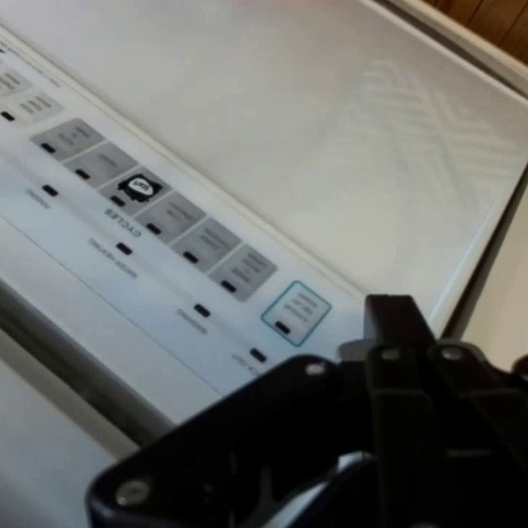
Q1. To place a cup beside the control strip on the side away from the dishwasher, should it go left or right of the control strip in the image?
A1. left

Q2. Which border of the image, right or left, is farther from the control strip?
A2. right

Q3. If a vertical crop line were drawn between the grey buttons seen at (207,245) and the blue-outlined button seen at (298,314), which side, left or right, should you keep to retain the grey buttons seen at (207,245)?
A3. left

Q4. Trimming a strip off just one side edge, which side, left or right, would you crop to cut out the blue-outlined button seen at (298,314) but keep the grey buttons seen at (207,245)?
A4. right

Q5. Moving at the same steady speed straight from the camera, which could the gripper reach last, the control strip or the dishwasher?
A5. the dishwasher

